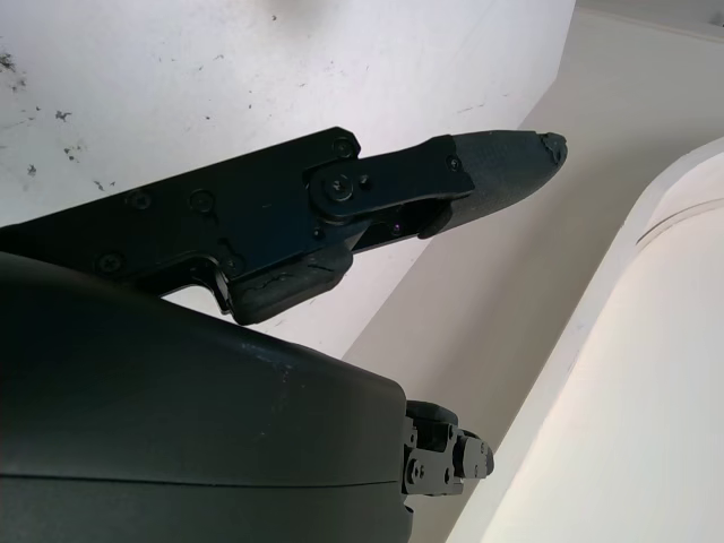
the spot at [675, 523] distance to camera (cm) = 67.3
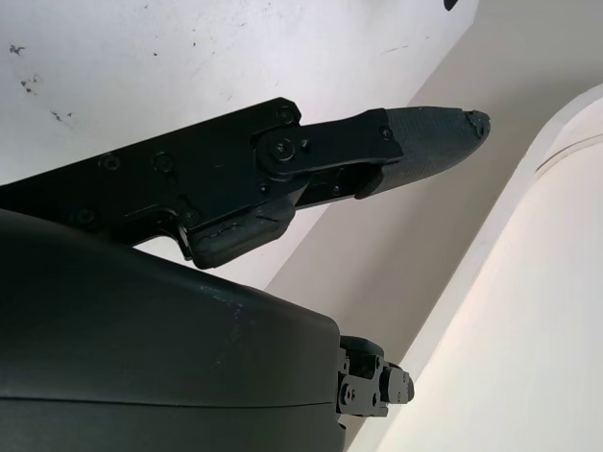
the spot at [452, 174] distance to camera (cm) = 92.3
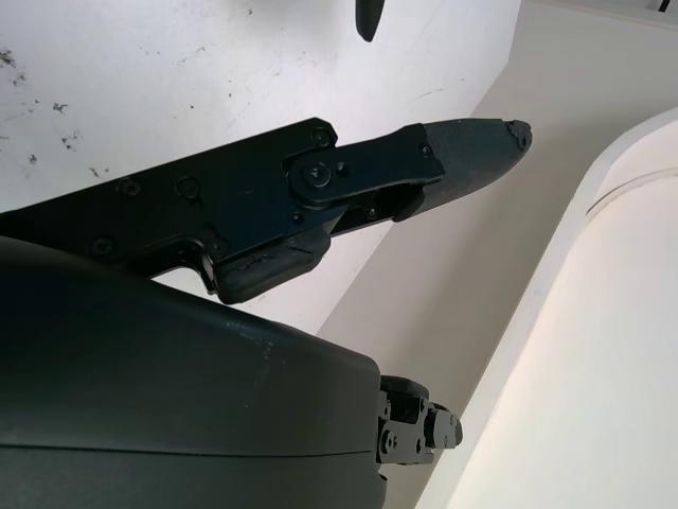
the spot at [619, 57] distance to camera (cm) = 101.7
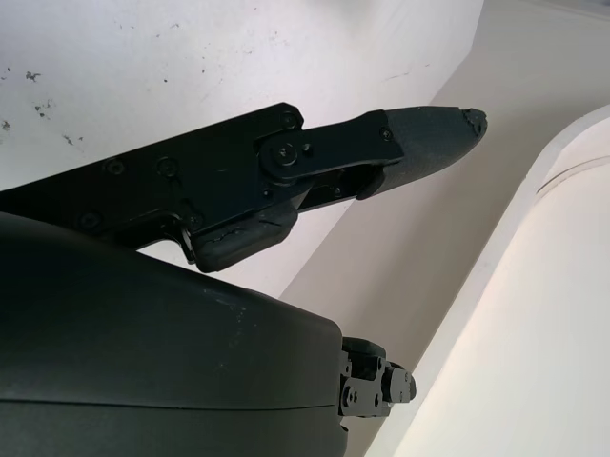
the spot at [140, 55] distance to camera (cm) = 23.9
